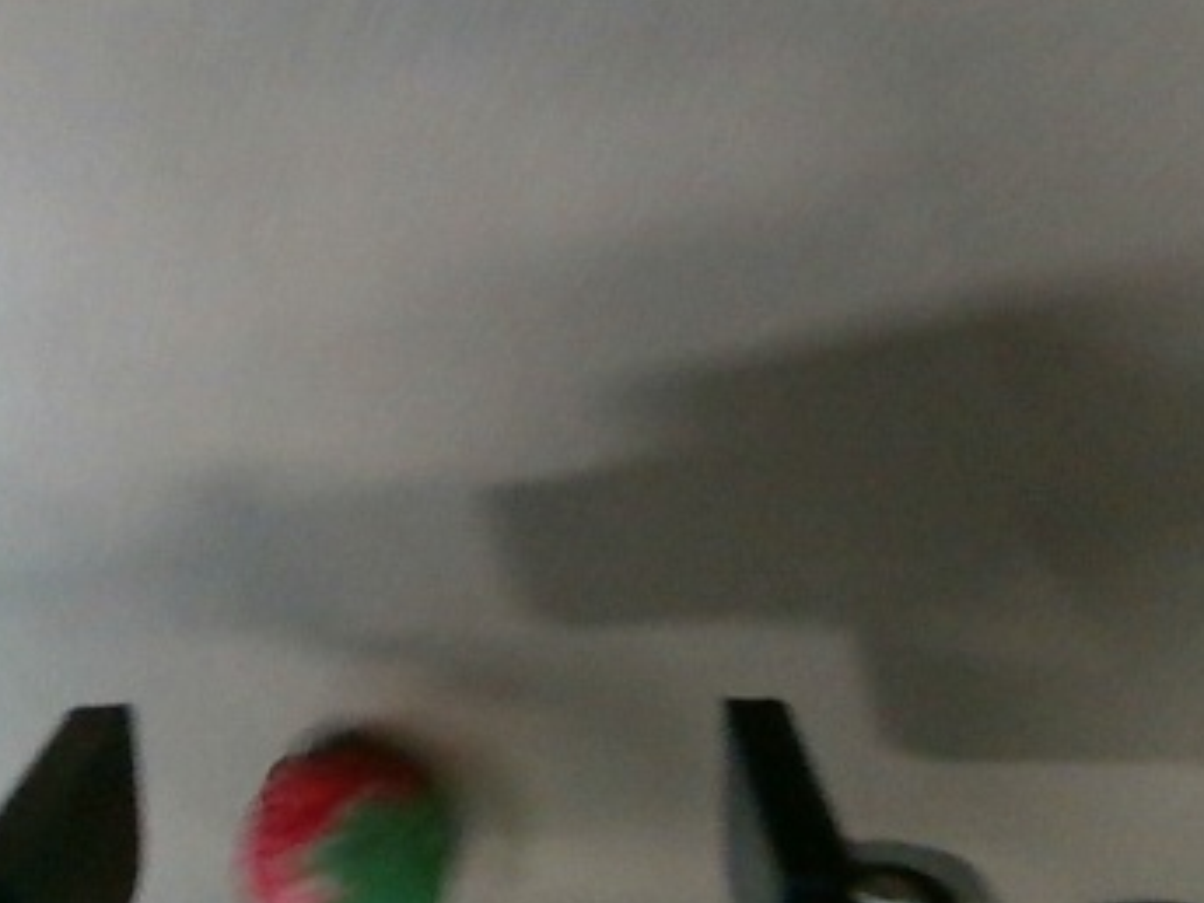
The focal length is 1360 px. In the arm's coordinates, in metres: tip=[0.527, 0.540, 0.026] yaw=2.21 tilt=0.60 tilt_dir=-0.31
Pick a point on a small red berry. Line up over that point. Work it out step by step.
Small red berry: pixel (344, 848)
Where the gripper would land: (538, 619)
Error right in the picture ≈ -0.019 m
Error up in the picture ≈ -0.033 m
Picture right, in the arm's axes = (cos(yaw), sin(yaw)) = (cos(2.21), sin(2.21)) = (-0.597, 0.803)
Picture up, in the arm's axes = (-sin(yaw), cos(yaw)) = (-0.803, -0.597)
Move = error right * picture right + error up * picture up = -0.019 * (-0.597, 0.803) + (-0.033) * (-0.803, -0.597) = (0.038, 0.004) m
Target = tip + move = (0.527, 0.540) + (0.038, 0.004) = (0.565, 0.544) m
Distance to move = sqrt(0.038^2 + 0.004^2) = 0.038 m
Lined up before the move (within 0.02 m)? 0.038 >= 0.02, so no
